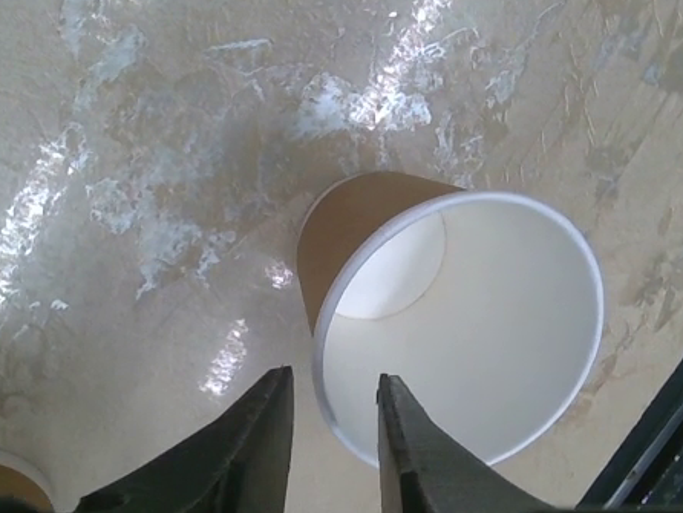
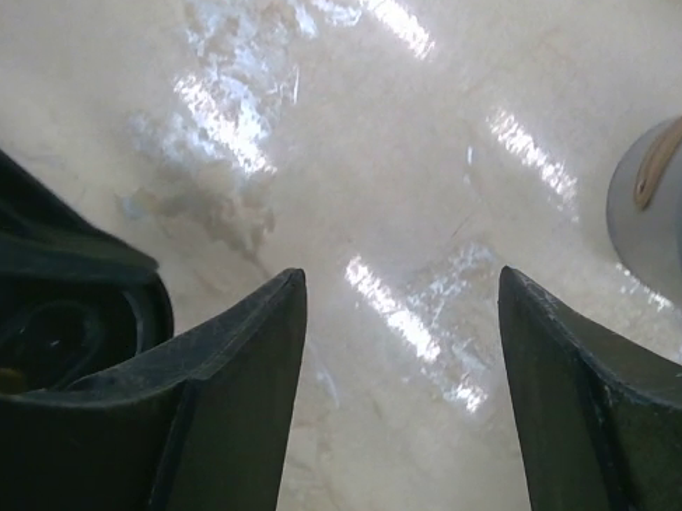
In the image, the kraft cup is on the right.
